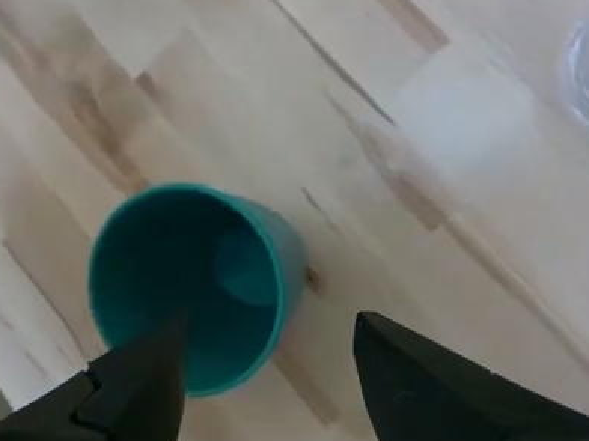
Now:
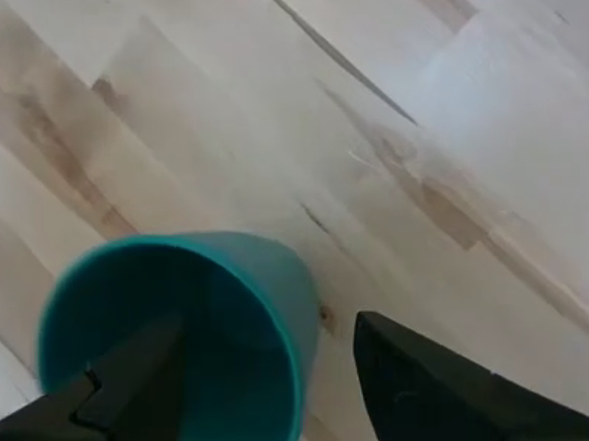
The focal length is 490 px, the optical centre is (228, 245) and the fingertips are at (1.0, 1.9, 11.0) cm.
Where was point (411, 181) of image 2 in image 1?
[389, 172]
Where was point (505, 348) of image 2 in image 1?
[457, 314]
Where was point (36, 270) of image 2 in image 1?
[74, 230]
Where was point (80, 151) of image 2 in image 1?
[121, 131]
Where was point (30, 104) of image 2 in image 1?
[81, 90]
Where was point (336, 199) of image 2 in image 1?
[328, 184]
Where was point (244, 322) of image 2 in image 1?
[245, 280]
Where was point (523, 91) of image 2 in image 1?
[482, 107]
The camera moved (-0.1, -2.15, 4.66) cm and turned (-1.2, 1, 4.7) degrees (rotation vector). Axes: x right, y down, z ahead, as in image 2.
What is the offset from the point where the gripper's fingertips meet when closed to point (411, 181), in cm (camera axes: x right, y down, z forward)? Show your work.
In image 1: (389, 172)
Lens distortion: small
Corrected for the turn = (389, 172) rotated by (1.2, -1, -4.7) degrees = (373, 149)
Disparity in x = 373 − 411 = -38 px
Pixels from centre = 373 − 228 = 145 px
Depth = (focal length × move right − pixels from centre × move ahead) ÷ disparity = (490 × (-0.1) − 145 × 4.66) ÷ (-38) = (-49 − 675.7) ÷ (-38) = -724.7 ÷ (-38) = 19.1 cm
Right of the camera = (x − centre x) × depth ÷ focal length = (411 − 228) × 19.1 ÷ 490 = 7.1 cm
Down from the camera = (y − centre y) × depth ÷ focal length = (181 − 245) × 19.1 ÷ 490 = -2.5 cm
From the fingertips = (right, down, depth) − fingertips = (7.1, -2.5, 19.1) − (1.0, 1.9, 11.0) = (6.1, -4.4, 8.1) cm
Is that point where the fingertips would close? no
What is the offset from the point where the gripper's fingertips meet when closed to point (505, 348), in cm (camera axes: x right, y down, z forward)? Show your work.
In image 1: (457, 314)
Lens distortion: small
Corrected for the turn = (457, 314) rotated by (1.2, -1, -4.7) degrees = (451, 285)
Disparity in y = 285 − 348 = -63 px
Pixels from centre = 285 − 245 = 40 px
Depth = (focal length × move down − pixels from centre × move ahead) ÷ disparity = (490 × (-2.15) − 40 × 4.66) ÷ (-63) = (-1053.5 − 186.4) ÷ (-63) = -1239.9 ÷ (-63) = 19.7 cm
Right of the camera = (x − centre x) × depth ÷ focal length = (505 − 228) × 19.7 ÷ 490 = 11.1 cm
Down from the camera = (y − centre y) × depth ÷ focal length = (348 − 245) × 19.7 ÷ 490 = 4.1 cm
From the fingertips = (right, down, depth) − fingertips = (11.1, 4.1, 19.7) − (1.0, 1.9, 11.0) = (10.1, 2.2, 8.7) cm
Is that point where the fingertips would close? no
